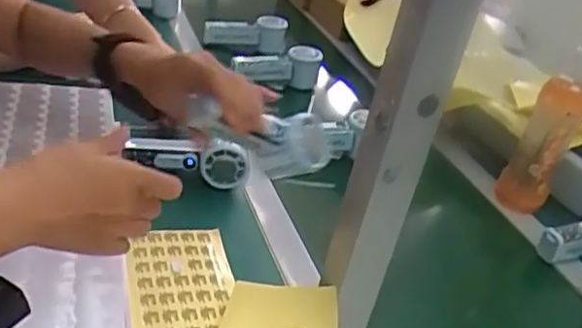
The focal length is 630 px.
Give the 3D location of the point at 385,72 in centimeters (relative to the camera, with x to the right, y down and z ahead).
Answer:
(6.8, -6.6, 46.0)

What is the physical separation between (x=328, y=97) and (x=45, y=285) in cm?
121.7

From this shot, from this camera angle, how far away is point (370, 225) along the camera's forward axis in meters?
0.497

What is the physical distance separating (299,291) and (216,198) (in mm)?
260

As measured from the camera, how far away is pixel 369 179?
0.478 m

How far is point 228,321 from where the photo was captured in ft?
1.770

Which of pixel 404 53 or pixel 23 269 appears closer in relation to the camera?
pixel 404 53

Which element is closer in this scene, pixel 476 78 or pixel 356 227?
pixel 356 227

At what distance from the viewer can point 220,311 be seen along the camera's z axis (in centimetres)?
56.1

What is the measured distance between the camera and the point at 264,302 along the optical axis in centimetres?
54.7

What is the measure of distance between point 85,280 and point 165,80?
215mm

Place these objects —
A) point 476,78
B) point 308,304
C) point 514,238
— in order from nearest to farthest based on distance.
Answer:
point 308,304
point 514,238
point 476,78

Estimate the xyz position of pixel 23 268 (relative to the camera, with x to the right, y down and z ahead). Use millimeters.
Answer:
(-219, 86, 513)

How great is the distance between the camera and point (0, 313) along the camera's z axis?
39.8 cm

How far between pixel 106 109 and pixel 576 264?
0.664m

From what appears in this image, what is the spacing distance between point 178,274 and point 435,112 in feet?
0.978

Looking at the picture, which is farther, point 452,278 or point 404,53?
point 452,278

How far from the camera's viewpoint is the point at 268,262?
0.815 metres

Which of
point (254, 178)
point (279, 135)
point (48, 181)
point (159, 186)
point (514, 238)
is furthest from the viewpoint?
point (514, 238)

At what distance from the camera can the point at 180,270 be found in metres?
0.610

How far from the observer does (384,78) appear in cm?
46.0

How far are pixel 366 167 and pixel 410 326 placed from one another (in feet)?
1.964

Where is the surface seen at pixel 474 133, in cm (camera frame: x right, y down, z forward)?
(26.8, -4.5, 93.2)
